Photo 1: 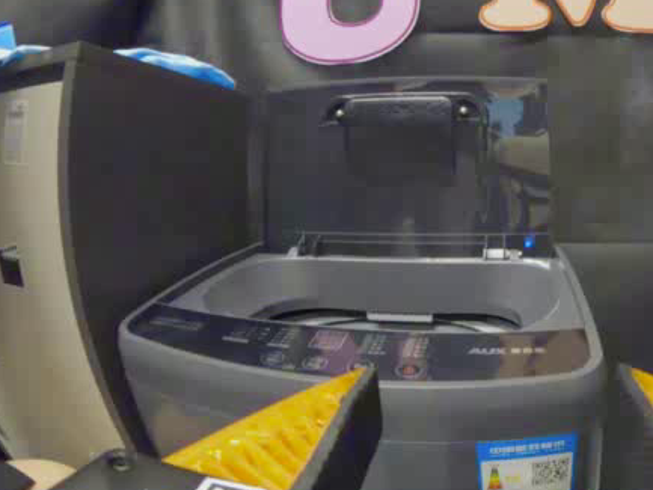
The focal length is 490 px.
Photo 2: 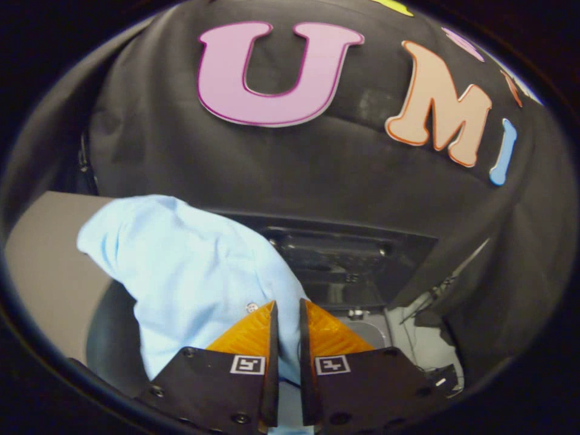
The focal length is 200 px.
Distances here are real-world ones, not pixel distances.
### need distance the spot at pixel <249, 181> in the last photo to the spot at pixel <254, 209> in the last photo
81 mm.

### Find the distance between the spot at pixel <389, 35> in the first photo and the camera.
715 mm.

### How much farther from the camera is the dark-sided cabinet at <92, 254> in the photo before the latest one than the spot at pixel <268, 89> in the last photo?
90 mm.

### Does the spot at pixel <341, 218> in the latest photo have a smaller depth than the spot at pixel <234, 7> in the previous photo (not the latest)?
Yes.

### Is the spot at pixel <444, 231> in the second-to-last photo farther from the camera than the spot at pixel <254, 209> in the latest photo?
Yes.

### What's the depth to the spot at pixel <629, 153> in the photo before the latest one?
620 mm.

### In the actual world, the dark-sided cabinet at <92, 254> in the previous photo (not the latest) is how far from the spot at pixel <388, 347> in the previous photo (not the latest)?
250 mm.

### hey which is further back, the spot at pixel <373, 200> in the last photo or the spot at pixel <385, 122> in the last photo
The spot at pixel <373, 200> in the last photo.

